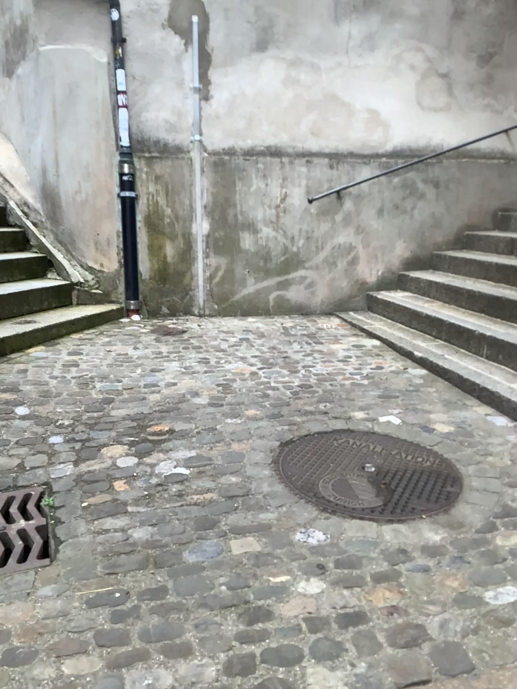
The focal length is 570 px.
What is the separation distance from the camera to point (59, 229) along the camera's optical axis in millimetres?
4602

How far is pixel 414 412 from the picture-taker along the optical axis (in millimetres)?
2783

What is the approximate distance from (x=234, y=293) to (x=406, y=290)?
144 centimetres

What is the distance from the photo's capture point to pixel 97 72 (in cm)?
434

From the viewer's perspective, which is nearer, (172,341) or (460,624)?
(460,624)

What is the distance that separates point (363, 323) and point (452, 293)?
2.29 feet

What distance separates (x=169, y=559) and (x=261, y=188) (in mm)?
3577

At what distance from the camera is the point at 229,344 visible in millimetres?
3850

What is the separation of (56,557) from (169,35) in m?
4.05

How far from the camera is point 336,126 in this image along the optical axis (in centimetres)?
476

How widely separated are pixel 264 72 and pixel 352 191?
1196 millimetres

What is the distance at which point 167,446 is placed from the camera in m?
2.37

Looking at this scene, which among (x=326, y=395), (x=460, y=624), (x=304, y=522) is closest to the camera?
(x=460, y=624)

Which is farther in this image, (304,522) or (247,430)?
(247,430)

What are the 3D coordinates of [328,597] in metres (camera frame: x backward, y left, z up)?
(-1.50, -0.19, -0.69)

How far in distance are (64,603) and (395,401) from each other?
1918 mm

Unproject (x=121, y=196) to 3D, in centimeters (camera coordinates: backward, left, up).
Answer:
(-448, 107, 110)

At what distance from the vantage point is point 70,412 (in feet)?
8.85

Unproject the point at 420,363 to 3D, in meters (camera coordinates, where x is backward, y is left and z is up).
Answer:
(-3.45, -0.98, -0.16)

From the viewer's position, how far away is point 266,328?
14.1 feet

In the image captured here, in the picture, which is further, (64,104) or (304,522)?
(64,104)

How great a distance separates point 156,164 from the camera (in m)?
4.51

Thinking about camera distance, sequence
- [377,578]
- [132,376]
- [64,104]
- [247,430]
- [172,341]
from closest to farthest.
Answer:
1. [377,578]
2. [247,430]
3. [132,376]
4. [172,341]
5. [64,104]
